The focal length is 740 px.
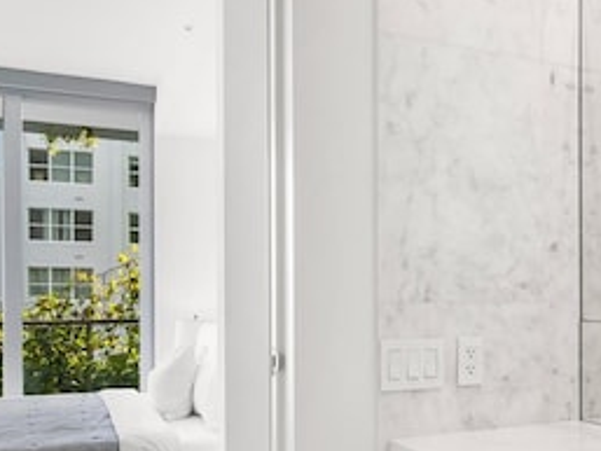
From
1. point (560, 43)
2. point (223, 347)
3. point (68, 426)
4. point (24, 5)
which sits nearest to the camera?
point (560, 43)

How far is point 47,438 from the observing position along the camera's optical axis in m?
3.12

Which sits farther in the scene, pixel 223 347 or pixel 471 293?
pixel 223 347

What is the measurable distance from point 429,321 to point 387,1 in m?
0.65

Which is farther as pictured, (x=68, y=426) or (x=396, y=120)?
(x=68, y=426)

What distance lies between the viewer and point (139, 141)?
19.1 ft

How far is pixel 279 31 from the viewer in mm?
1511

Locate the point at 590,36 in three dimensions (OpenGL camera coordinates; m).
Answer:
(0.67, 0.43, -1.71)

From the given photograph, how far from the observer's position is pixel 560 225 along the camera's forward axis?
1657 mm

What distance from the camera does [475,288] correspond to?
5.09 ft

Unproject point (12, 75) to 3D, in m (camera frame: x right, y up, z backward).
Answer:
(-1.92, 0.98, -5.36)

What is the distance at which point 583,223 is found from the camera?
5.48 feet

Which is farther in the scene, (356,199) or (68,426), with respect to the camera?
(68,426)

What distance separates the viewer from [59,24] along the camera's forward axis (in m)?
4.51

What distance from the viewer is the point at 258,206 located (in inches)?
104

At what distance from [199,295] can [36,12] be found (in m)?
2.26

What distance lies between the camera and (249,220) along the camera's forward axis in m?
2.62

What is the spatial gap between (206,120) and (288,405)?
4.53m

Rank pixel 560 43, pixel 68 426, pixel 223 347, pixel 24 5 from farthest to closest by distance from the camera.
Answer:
pixel 24 5
pixel 68 426
pixel 223 347
pixel 560 43

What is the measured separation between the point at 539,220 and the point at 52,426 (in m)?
2.57

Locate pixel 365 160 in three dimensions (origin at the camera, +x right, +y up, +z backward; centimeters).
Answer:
(13, 13, -149)

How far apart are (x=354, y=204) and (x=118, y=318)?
175 inches

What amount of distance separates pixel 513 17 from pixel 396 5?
0.97ft
